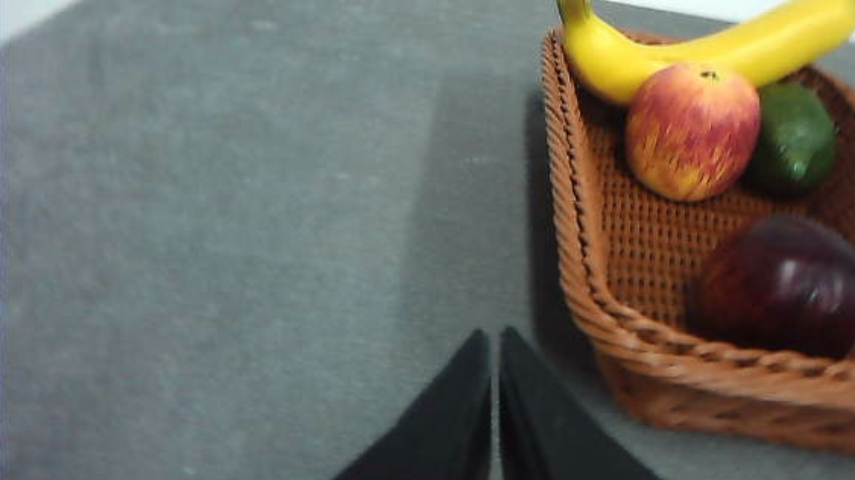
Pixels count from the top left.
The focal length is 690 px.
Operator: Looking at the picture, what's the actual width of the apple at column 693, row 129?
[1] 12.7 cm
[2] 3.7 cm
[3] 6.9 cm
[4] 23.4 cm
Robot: [3] 6.9 cm
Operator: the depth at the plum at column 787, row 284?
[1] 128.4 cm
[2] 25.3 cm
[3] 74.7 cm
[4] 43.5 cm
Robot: [2] 25.3 cm
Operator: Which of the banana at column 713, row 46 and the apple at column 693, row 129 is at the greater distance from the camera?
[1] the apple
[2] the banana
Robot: [2] the banana
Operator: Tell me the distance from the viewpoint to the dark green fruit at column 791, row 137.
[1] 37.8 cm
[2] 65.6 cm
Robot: [1] 37.8 cm
